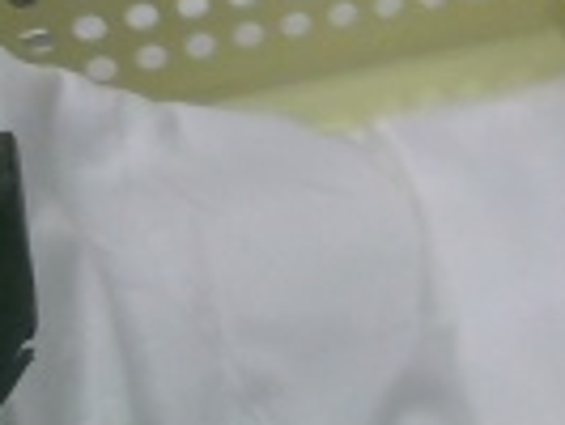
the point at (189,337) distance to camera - 21 cm
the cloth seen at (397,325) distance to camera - 21 cm
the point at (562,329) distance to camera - 23 cm
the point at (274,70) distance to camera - 29 cm
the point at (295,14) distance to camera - 28 cm
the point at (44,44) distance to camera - 26 cm
